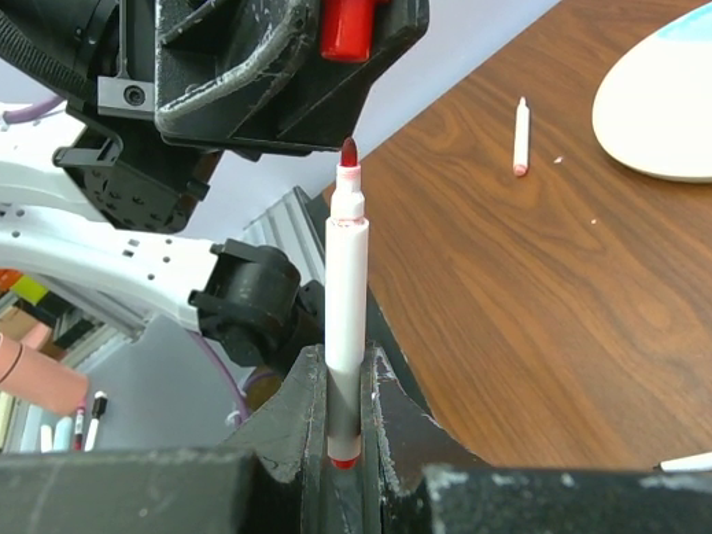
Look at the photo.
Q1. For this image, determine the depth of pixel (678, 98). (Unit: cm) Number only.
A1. 45.7

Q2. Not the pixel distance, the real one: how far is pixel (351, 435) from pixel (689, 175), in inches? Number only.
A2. 15.4

